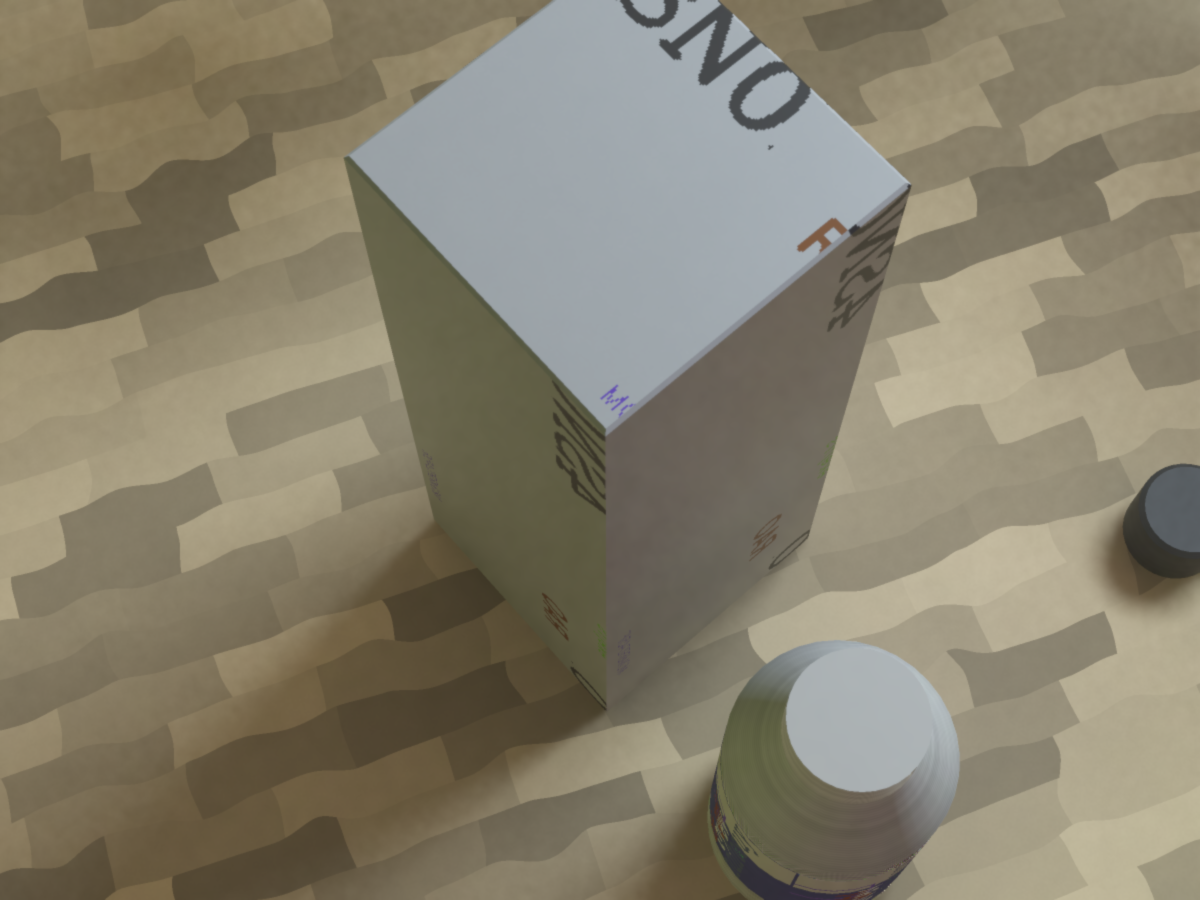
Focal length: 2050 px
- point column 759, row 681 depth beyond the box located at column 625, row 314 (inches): 4
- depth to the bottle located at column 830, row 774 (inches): 16
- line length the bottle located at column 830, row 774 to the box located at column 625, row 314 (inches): 5
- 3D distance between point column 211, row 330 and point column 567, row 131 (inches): 9
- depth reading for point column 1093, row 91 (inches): 24
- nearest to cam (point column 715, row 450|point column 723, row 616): point column 715, row 450
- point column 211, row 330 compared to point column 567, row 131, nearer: point column 567, row 131
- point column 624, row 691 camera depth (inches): 21
